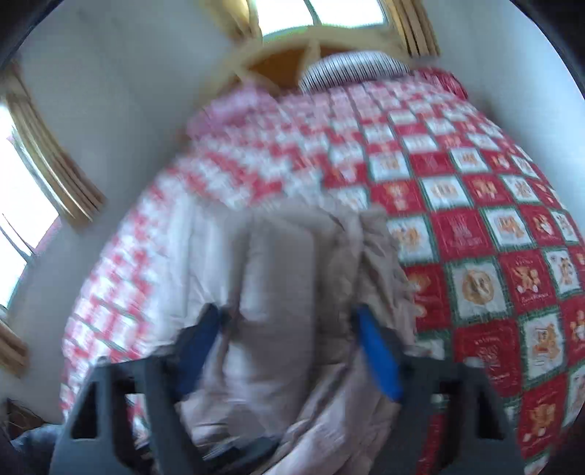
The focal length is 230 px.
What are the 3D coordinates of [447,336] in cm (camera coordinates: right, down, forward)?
(17.3, 9.4, 18.0)

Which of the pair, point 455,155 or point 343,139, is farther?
point 343,139

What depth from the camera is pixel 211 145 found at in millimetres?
1098

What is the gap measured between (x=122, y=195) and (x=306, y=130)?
65.55 inches

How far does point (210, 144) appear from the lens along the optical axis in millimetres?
1123

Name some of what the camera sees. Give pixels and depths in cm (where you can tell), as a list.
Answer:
- headboard (278, 55)
- pale pink padded jacket (292, 310)
- striped pillow (355, 69): 89.4 cm

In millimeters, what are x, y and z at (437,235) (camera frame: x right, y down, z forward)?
(216, -19, 264)

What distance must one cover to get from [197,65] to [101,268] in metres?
1.675

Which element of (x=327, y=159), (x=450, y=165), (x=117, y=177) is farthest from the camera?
(x=117, y=177)

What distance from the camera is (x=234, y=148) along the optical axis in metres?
0.858

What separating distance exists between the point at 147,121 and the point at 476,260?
2574 mm

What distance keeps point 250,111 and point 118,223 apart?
1.352 m

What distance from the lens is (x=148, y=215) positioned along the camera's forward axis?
787mm

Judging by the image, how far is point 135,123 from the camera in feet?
5.075

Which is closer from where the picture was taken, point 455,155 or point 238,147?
point 455,155

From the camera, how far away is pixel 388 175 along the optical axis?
0.382m

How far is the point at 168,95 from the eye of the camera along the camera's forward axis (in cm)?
147.6

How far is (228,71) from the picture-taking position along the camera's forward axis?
49.75 inches
